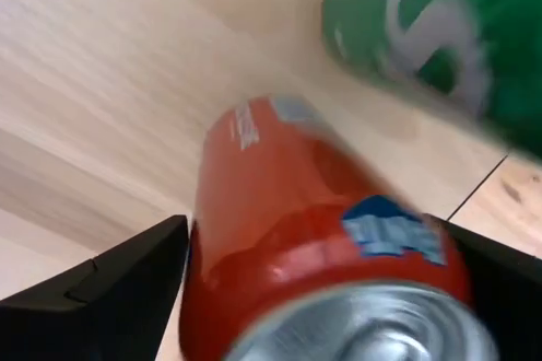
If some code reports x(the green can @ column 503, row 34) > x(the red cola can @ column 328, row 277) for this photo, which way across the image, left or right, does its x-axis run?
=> right
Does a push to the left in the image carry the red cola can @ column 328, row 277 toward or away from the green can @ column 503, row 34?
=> away from
